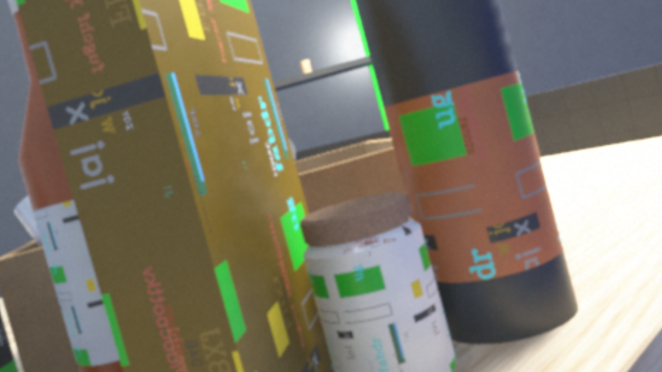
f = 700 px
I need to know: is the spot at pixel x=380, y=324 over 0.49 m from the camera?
no
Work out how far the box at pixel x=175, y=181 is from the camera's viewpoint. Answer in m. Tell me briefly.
About 0.295 m from the camera.
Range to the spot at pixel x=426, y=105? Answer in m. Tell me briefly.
It's about 0.417 m away.
